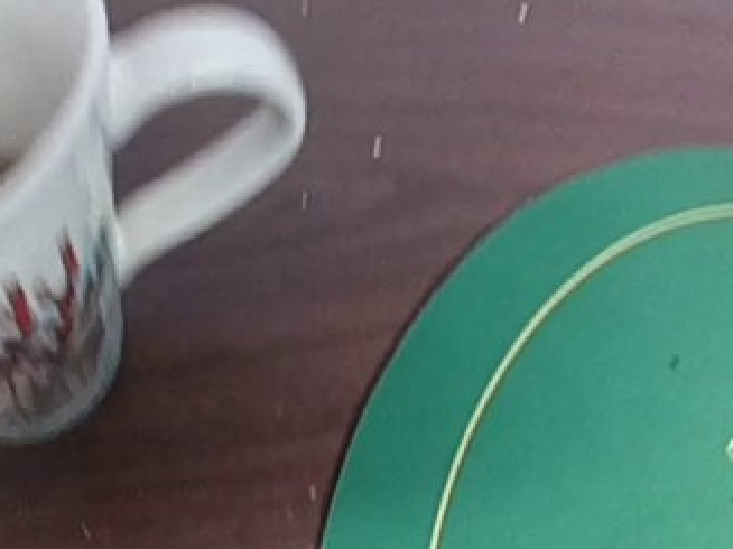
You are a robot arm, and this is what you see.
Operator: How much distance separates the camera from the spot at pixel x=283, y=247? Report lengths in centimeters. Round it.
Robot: 28 cm
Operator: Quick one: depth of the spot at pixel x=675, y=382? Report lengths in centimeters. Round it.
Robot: 28 cm
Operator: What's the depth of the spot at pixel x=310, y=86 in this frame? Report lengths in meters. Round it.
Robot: 0.31 m
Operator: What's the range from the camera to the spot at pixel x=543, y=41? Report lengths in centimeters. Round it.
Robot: 35 cm
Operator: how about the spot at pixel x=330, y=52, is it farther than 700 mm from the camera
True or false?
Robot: false
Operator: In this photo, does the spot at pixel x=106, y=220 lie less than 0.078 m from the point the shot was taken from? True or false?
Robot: false
